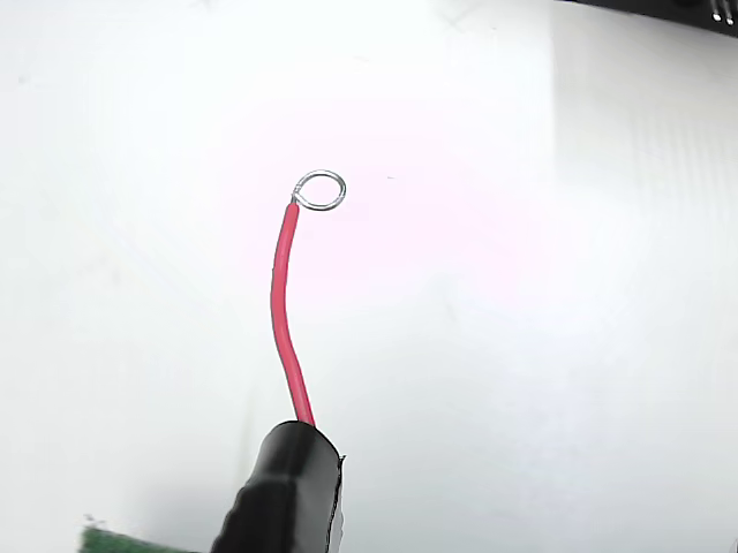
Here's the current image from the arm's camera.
Tell me the distance between the camera and point (399, 507). I need it in cm.
Answer:
22.9 centimeters
How far off is point (272, 62) from point (381, 348)? I need it in cm.
Answer:
12.8 centimeters
depth of point (72, 288)
I need it in cm.
Answer:
26.2 centimeters
Is point (381, 348) or is point (272, 62) the farther one from the camera?
Answer:
point (272, 62)
Give the 3D distance separating point (281, 141) and point (622, 58). I need it in cm.
Answer:
14.2 centimeters
